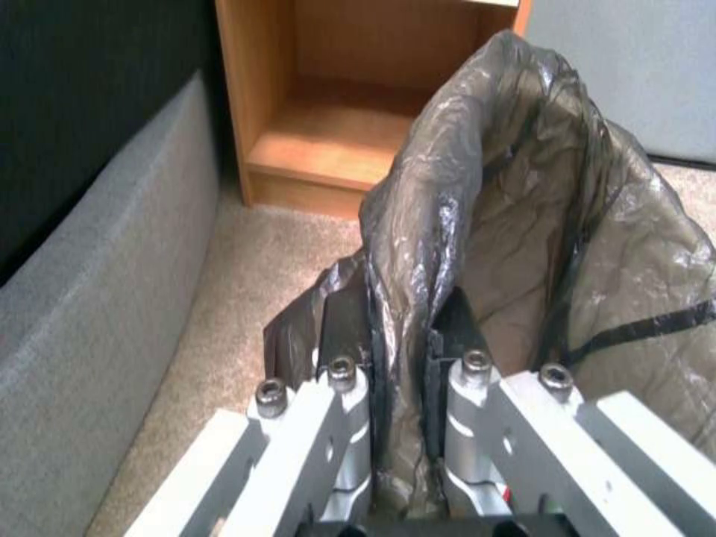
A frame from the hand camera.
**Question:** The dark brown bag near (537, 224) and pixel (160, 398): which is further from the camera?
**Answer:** pixel (160, 398)

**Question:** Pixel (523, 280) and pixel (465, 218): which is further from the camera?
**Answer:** pixel (523, 280)

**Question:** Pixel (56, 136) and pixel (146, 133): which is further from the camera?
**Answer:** pixel (146, 133)

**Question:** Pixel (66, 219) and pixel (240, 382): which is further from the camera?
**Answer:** pixel (240, 382)

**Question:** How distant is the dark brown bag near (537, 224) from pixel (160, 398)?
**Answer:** 39.0 centimetres

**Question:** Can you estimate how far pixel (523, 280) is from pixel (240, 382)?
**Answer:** 32.0 centimetres

